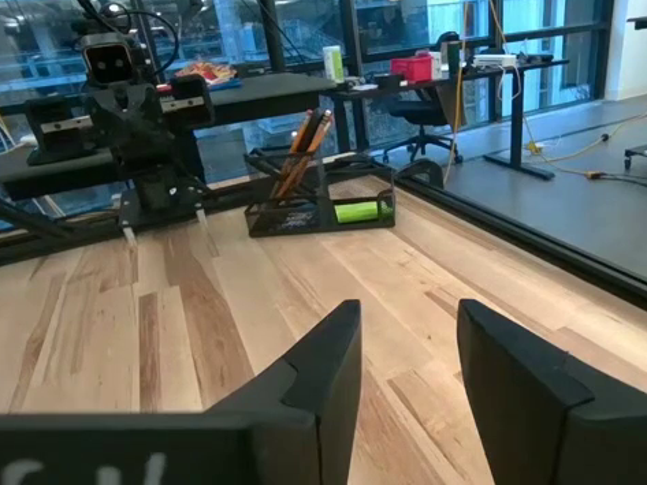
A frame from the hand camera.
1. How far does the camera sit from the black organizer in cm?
61.6cm
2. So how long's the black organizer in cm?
22.8cm
